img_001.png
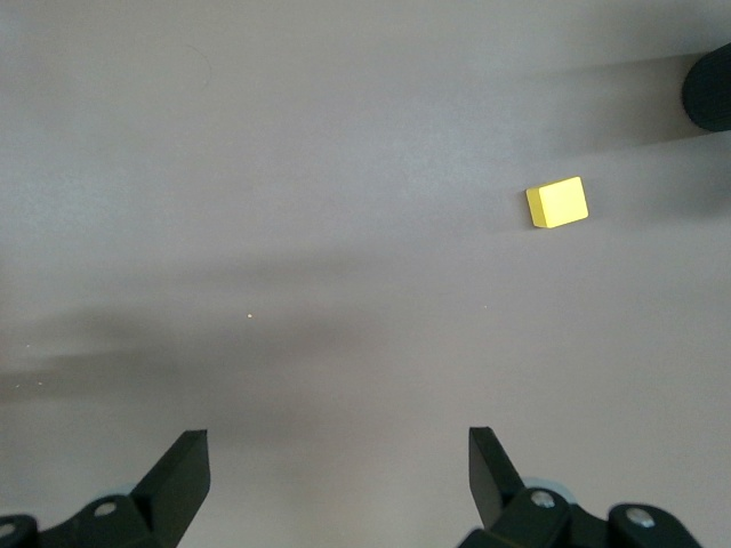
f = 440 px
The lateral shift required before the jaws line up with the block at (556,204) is 23.4 centimetres to the right.
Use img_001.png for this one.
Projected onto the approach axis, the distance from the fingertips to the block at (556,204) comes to 36.3 centimetres.
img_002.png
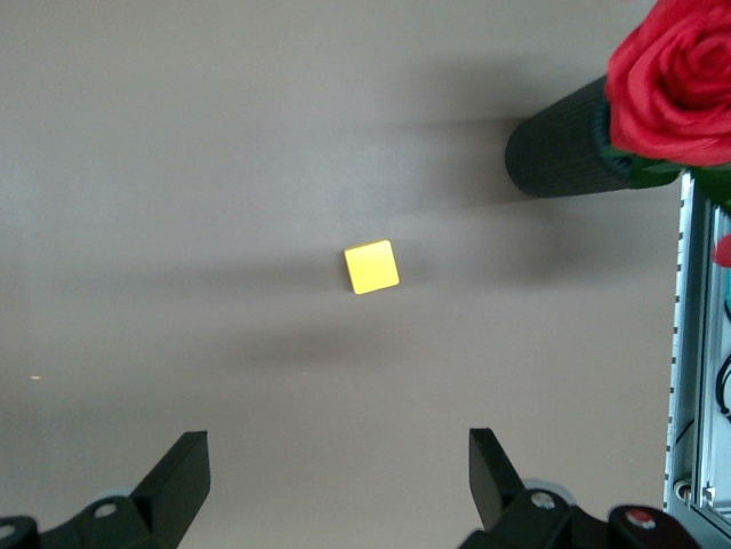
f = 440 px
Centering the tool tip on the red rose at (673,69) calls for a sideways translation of 18.9 centimetres to the right.
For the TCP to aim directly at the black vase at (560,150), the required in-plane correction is 18.4 centimetres to the right and 14.4 centimetres up.
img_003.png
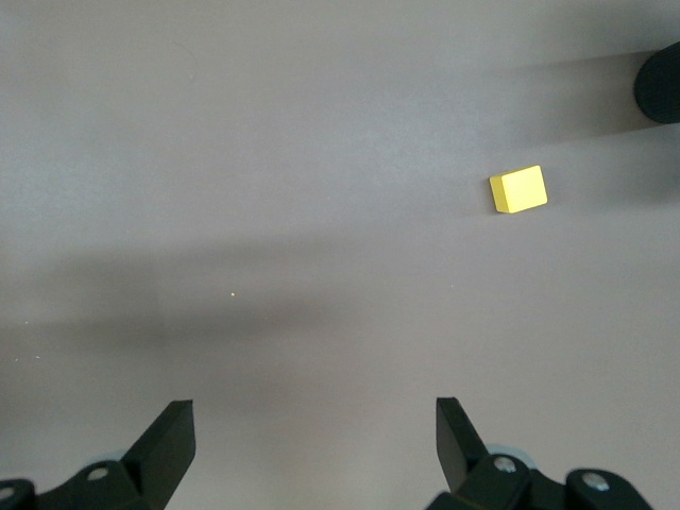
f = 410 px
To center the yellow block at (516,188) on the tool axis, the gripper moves 23.3 centimetres to the right and 10.4 centimetres up.
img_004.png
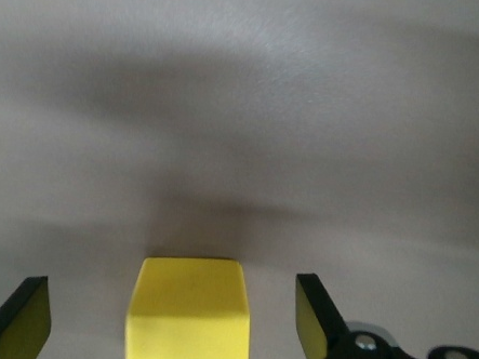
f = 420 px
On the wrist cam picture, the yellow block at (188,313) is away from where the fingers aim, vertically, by 1.2 centimetres down.
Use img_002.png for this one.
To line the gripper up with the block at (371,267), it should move 1.7 centimetres to the right and 3.3 centimetres up.
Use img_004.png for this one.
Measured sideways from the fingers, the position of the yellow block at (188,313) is 0.6 centimetres to the right.
